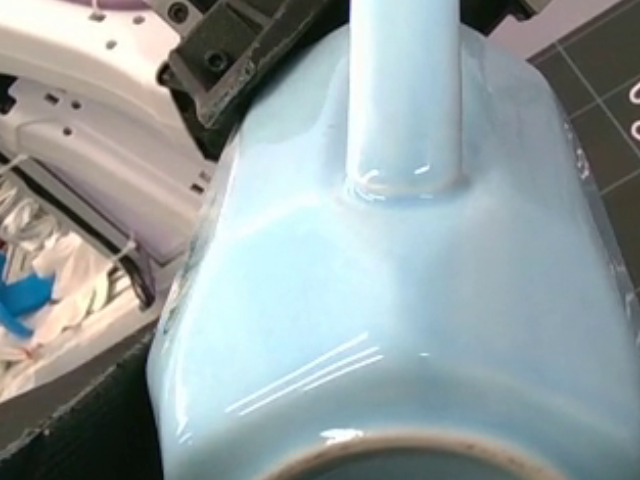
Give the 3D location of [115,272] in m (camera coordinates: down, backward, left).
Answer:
(0.038, -0.961, 0.233)

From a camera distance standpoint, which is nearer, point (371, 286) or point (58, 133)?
point (371, 286)

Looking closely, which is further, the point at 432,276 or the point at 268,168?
the point at 268,168

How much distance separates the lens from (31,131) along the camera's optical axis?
51.6 centimetres

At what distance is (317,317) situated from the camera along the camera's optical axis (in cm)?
10.0

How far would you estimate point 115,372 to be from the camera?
117 millimetres

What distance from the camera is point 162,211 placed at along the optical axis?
0.535 m

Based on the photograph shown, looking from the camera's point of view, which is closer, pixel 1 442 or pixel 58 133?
pixel 1 442

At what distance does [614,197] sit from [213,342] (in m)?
0.553

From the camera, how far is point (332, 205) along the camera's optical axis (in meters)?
0.111

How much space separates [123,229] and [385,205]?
0.759 metres

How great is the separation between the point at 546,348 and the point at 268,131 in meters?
0.070

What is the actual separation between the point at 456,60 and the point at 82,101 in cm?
43.2

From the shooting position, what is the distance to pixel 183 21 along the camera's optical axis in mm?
238

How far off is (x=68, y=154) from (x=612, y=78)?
0.454 m

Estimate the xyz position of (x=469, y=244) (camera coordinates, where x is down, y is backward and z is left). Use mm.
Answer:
(1, -103, -20)

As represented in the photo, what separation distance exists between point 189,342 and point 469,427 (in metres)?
0.038

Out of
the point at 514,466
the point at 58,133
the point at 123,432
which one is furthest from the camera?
the point at 58,133

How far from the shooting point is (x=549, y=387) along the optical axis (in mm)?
93

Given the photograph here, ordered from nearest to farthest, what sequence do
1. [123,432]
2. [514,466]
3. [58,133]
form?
[514,466], [123,432], [58,133]

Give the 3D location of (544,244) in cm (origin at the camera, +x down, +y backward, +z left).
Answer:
(0.1, -10.9, -3.1)

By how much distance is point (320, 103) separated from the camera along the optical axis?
145 millimetres

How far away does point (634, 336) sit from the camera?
11.1cm
